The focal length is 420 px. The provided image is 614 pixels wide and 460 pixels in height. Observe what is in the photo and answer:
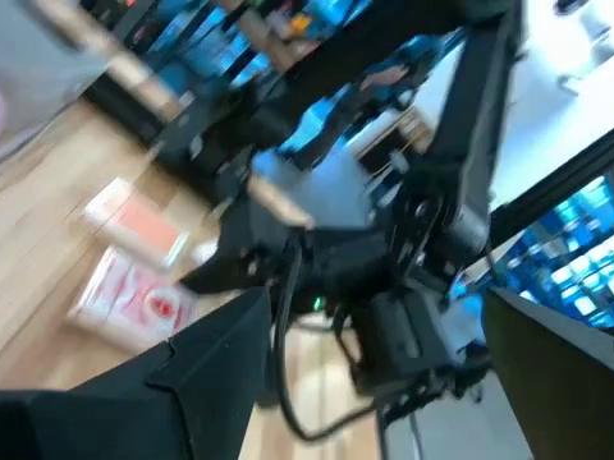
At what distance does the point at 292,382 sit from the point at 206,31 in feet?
8.984

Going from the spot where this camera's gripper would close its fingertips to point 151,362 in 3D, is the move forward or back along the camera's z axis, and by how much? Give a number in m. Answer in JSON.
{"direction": "back", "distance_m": 0.040}

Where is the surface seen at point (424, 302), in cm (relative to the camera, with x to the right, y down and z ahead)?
(8.6, 5.3, 29.5)

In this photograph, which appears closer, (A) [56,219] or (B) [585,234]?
(A) [56,219]

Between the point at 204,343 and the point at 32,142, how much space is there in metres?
0.429

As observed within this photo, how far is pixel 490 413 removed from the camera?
127.26 inches

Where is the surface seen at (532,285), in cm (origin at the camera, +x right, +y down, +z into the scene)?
(250.9, 61.8, 436.8)

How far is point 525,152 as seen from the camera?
3845 millimetres

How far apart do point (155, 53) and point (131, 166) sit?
2.118m

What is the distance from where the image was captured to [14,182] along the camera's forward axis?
1.214 feet

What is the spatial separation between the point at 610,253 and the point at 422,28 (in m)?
4.914

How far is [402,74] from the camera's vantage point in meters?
1.690

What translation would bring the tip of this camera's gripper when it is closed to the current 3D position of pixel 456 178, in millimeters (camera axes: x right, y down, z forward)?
(87, -57, 181)

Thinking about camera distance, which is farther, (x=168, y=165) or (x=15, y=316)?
(x=168, y=165)

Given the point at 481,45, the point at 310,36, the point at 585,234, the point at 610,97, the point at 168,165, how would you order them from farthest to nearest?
the point at 585,234, the point at 610,97, the point at 310,36, the point at 168,165, the point at 481,45

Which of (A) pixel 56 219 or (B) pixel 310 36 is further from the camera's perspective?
(B) pixel 310 36

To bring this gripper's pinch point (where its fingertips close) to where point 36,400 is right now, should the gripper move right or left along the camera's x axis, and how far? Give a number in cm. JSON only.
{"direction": "left", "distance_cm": 4.3}

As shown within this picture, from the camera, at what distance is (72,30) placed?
0.589m

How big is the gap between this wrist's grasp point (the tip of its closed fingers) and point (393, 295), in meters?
0.199

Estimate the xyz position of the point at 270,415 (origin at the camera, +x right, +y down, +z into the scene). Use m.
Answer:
(-0.035, 0.183, 0.408)

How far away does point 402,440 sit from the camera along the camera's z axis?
2109mm

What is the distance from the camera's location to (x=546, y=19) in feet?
11.654

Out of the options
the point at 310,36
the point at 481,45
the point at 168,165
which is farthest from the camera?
the point at 310,36

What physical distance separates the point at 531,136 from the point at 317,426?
13.551 ft

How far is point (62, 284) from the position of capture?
341 millimetres

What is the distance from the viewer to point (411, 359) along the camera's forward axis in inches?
10.81

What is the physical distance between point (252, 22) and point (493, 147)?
152.2cm
